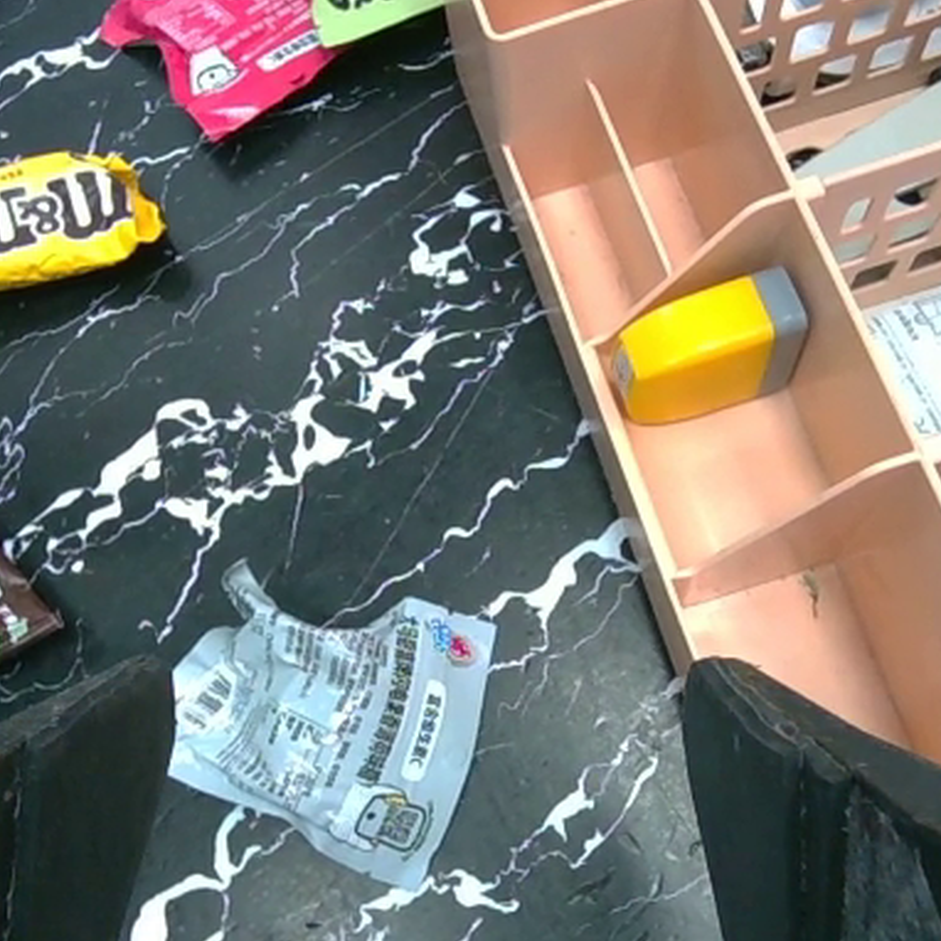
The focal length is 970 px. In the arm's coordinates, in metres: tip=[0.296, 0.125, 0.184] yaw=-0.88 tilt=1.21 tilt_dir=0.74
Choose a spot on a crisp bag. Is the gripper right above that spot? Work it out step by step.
Crisp bag: at (328, 730)
Spot straight below the gripper: (506, 788)
Offset right in the image ≈ -0.050 m
Offset up in the image ≈ 0.014 m
Image right, in the arm's axes = (cos(yaw), sin(yaw)) = (cos(-0.88), sin(-0.88)) = (0.637, -0.771)
Image up, in the arm's axes = (-sin(yaw), cos(yaw)) = (0.771, 0.637)
Move = offset right · image right + offset up · image up = -0.050 · (0.637, -0.771) + 0.014 · (0.771, 0.637) = (-0.021, 0.047) m
Goal = tip + move = (0.296, 0.125) + (-0.021, 0.047) = (0.275, 0.172) m
Length of the move = √((-0.021)² + 0.047²) = 0.051 m
Lined up (within 0.02 m)? 0.051 ≥ 0.02, so no
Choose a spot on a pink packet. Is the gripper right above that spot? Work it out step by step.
Pink packet: at (237, 38)
Spot straight below the gripper: (506, 788)
Offset right in the image ≈ -0.104 m
Offset up in the image ≈ 0.298 m
Image right, in the arm's axes = (cos(yaw), sin(yaw)) = (cos(-0.88), sin(-0.88)) = (0.637, -0.771)
Image up, in the arm's axes = (-sin(yaw), cos(yaw)) = (0.771, 0.637)
Move = offset right · image right + offset up · image up = -0.104 · (0.637, -0.771) + 0.298 · (0.771, 0.637) = (0.164, 0.270) m
Goal = tip + move = (0.296, 0.125) + (0.164, 0.270) = (0.460, 0.395) m
Length of the move = √(0.164² + 0.270²) = 0.316 m
Lined up (within 0.02 m)? 0.316 ≥ 0.02, so no
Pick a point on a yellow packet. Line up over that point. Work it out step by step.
Yellow packet: at (45, 218)
Spot straight below the gripper: (506, 788)
Offset right in the image ≈ -0.169 m
Offset up in the image ≈ 0.210 m
Image right, in the arm's axes = (cos(yaw), sin(yaw)) = (cos(-0.88), sin(-0.88)) = (0.637, -0.771)
Image up, in the arm's axes = (-sin(yaw), cos(yaw)) = (0.771, 0.637)
Move = offset right · image right + offset up · image up = -0.169 · (0.637, -0.771) + 0.210 · (0.771, 0.637) = (0.054, 0.264) m
Goal = tip + move = (0.296, 0.125) + (0.054, 0.264) = (0.350, 0.389) m
Length of the move = √(0.054² + 0.264²) = 0.269 m
Lined up to begin with (within 0.02 m)? 0.269 ≥ 0.02, so no
